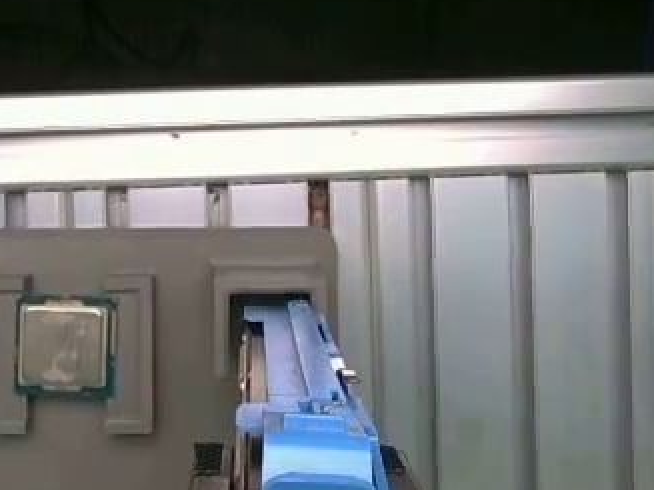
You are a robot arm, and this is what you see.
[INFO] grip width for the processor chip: 3 centimeters
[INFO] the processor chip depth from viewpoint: 29 centimeters
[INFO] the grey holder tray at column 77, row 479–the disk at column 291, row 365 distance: 15 centimeters
